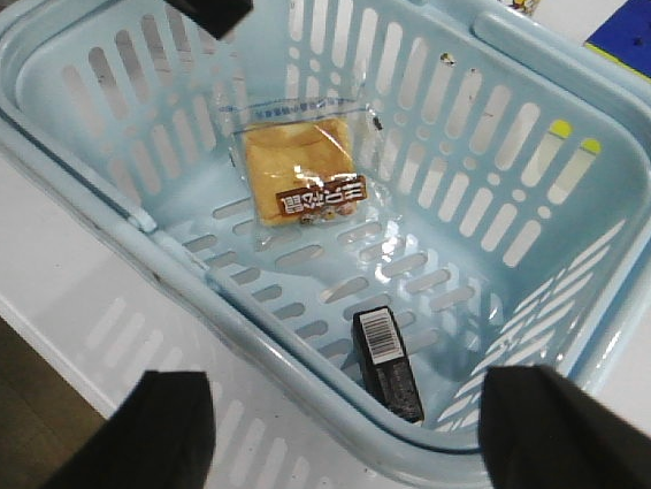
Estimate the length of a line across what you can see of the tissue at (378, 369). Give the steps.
Physical size ≈ 3.0 cm
Edges: (362, 374), (409, 361)
Apparent size = √((409 - 362)² + (374 - 361)²) = 49 px
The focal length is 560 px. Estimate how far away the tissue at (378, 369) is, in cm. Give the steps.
Distance = focal length × physical size / apparent size = 560 × 3.0 / 49 = 34.3 cm
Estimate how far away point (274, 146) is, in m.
0.391
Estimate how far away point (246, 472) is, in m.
0.363
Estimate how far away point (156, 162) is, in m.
0.404
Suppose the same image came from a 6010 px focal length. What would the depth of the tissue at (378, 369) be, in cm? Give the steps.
Distance = focal length × physical size / apparent size = 6010 × 3.0 / 49 = 368.0 cm
